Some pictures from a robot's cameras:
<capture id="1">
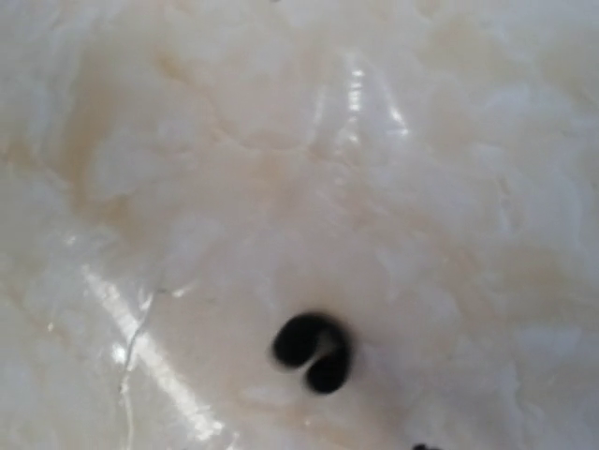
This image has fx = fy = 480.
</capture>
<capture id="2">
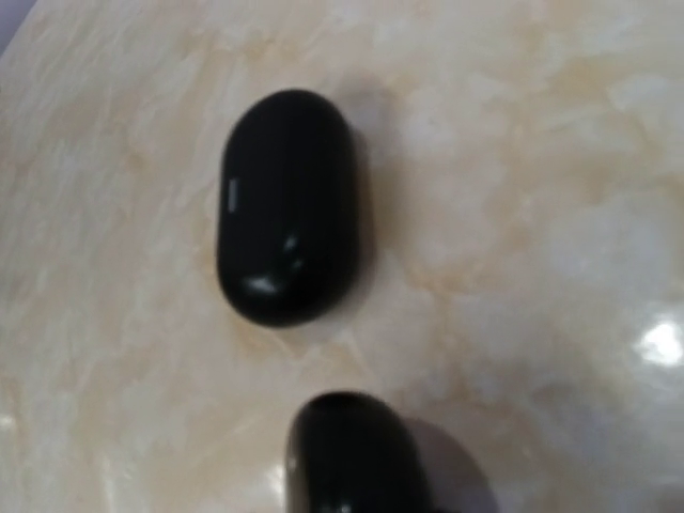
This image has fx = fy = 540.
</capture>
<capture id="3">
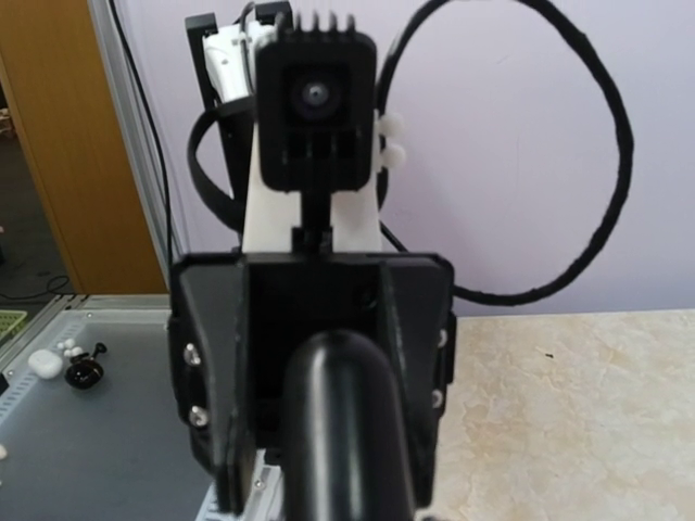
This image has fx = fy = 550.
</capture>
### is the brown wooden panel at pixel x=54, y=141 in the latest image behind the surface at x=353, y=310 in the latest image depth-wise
yes

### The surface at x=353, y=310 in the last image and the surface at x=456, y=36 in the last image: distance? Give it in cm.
53 centimetres

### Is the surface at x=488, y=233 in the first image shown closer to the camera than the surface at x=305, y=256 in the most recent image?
yes

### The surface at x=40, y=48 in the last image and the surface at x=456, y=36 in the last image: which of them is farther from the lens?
the surface at x=40, y=48 in the last image

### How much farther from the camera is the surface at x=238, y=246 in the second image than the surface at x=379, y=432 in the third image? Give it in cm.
4 centimetres

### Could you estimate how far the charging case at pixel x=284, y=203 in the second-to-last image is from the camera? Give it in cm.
13 centimetres

